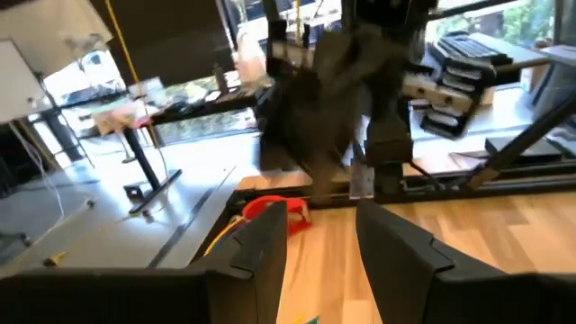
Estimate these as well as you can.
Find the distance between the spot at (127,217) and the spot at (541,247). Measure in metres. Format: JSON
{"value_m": 2.93}
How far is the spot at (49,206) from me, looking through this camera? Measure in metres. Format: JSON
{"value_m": 3.26}
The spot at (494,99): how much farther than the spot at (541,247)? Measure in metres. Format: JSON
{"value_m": 2.34}
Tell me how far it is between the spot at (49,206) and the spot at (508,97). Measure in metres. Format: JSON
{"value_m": 4.93}
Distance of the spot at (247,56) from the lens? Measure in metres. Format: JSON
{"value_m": 2.02}
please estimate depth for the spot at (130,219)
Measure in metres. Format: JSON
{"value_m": 2.60}
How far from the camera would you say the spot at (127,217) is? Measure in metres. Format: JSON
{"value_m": 2.65}
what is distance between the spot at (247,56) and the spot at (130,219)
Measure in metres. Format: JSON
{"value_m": 1.78}
